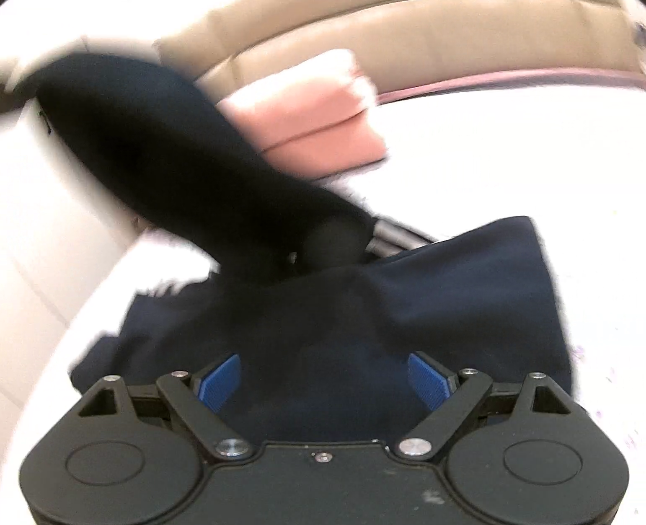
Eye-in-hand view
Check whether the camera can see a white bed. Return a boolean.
true

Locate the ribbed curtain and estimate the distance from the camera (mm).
no ribbed curtain in view

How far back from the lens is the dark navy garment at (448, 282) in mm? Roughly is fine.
approx. 221 millimetres

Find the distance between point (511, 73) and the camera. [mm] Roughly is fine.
approx. 760 millimetres

